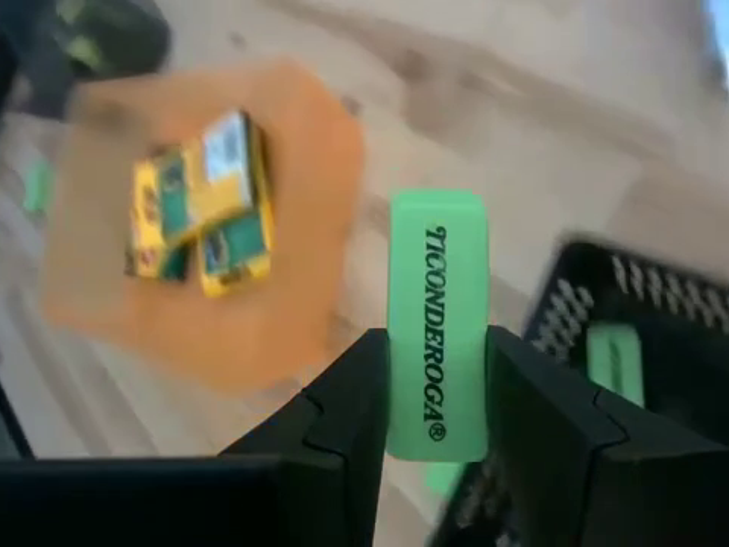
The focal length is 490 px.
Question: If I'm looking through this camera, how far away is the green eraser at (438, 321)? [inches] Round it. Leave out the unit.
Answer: 4

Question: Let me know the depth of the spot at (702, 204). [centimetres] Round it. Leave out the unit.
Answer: 21

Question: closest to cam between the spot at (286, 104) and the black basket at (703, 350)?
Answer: black basket at (703, 350)

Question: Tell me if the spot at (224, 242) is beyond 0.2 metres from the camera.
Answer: yes

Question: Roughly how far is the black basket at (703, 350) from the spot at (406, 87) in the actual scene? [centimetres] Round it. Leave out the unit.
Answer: 22

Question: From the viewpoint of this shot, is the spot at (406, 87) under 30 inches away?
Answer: yes

